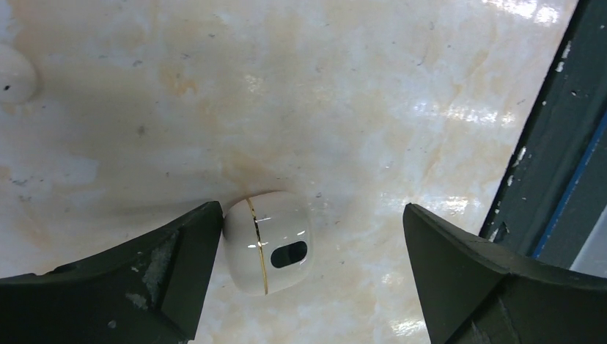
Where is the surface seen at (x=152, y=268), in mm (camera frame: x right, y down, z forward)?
(-42, 27, 89)

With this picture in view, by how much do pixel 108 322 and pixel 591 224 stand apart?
1.133 feet

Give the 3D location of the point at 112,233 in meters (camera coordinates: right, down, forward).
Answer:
(-0.088, 0.029, 0.147)

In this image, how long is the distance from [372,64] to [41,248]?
17.3 centimetres

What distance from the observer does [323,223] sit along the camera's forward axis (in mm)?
182

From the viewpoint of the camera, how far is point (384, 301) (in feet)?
0.742

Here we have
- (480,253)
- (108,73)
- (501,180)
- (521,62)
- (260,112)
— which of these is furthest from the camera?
(501,180)

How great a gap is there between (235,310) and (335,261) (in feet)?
0.217

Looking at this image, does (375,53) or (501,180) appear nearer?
(375,53)

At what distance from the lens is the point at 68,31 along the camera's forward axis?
11.4cm

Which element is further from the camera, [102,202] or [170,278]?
[102,202]

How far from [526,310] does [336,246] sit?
0.439 ft

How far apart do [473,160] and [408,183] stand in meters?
0.048

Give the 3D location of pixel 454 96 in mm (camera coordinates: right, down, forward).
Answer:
(85, -42, 176)

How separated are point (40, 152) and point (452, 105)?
198mm

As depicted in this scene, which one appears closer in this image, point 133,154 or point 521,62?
point 133,154

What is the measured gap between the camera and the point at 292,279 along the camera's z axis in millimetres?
162

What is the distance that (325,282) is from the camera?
0.659 feet

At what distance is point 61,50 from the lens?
0.116 m

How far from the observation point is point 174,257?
10.2cm

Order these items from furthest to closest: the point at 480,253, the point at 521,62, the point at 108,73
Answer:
the point at 521,62 > the point at 108,73 > the point at 480,253

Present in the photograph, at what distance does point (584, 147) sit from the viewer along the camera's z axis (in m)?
0.223

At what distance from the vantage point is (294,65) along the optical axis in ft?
0.470
